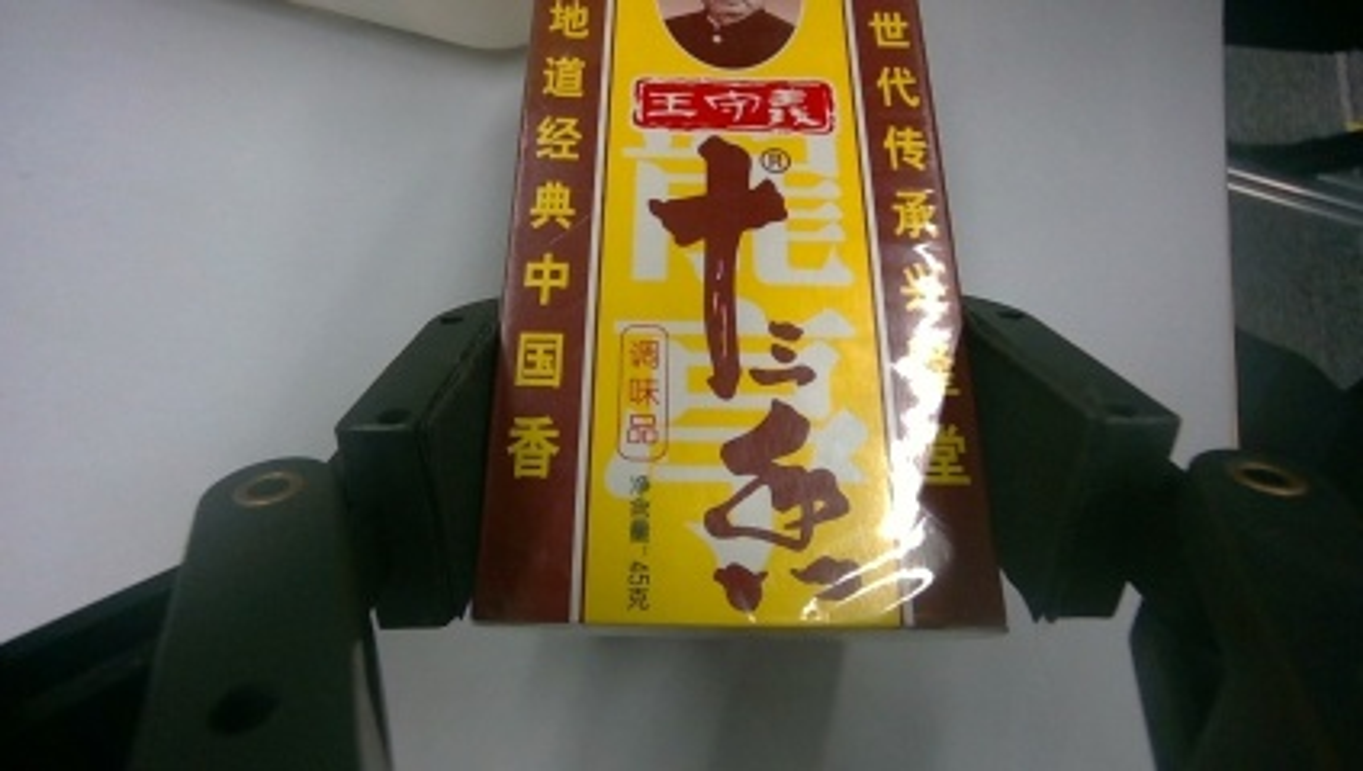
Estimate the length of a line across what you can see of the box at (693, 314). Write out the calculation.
Physical span ≈ 5.3 cm
Edges: (503, 314), (959, 314)
Span in pixels = 959 - 503 = 456 px
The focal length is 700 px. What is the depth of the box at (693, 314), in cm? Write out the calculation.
Distance from the camera = focal length * physical span / span in pixels = 700 * 5.3 / 456 = 8.1 cm
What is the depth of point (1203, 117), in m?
0.17
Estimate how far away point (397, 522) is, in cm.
6.8
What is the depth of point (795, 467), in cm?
7.5
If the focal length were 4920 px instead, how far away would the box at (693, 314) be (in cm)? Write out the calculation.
Distance from the camera = focal length * physical span / span in pixels = 4920 * 5.3 / 456 = 57.2 cm
